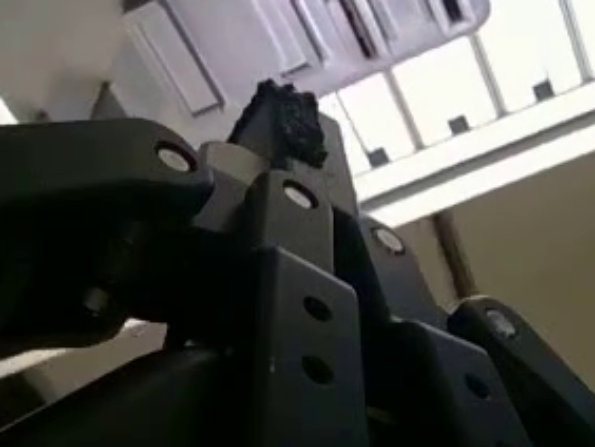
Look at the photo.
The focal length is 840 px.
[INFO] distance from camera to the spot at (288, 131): 145 mm
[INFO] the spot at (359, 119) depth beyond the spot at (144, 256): 274 mm
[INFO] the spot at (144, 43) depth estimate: 336 mm
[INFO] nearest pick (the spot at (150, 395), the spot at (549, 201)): the spot at (150, 395)
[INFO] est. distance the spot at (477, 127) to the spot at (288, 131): 254 mm
